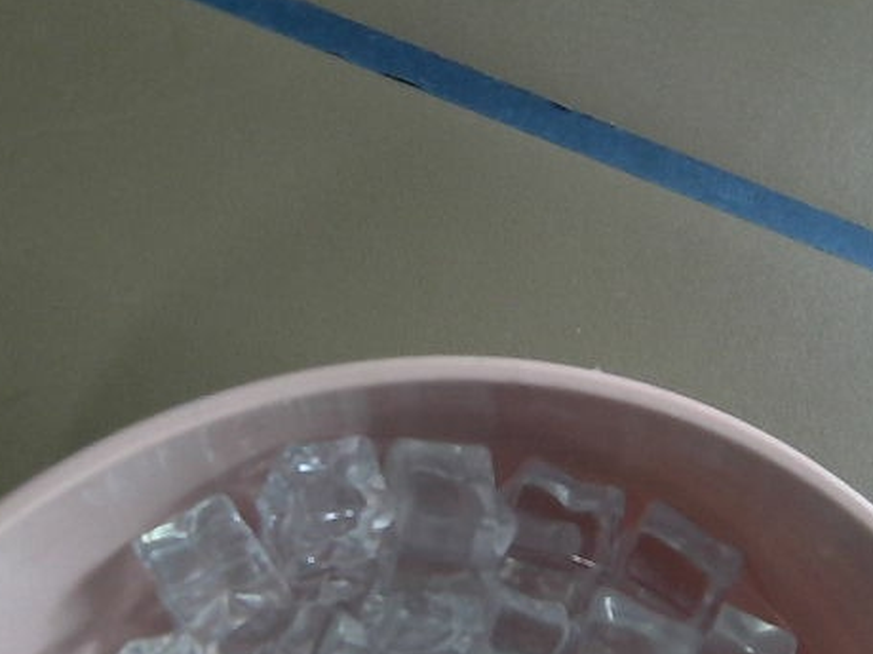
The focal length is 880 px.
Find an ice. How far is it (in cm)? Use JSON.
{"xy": [674, 567], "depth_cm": 18.2}
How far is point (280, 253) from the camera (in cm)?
21.6
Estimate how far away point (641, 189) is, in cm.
22.8
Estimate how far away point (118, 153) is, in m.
0.21
